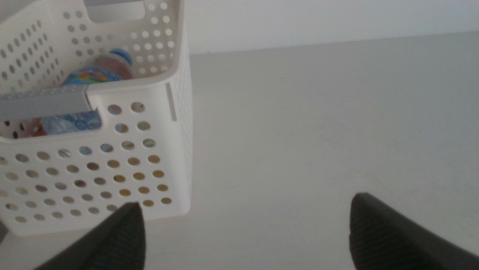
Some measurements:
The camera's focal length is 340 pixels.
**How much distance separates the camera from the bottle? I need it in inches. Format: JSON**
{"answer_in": 14.5}

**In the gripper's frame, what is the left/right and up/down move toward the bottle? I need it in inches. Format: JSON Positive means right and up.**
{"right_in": -5.7, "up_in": 0.1}

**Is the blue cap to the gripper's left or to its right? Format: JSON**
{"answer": "left"}

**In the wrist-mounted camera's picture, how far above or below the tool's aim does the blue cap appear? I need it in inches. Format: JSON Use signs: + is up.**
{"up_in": 0.3}

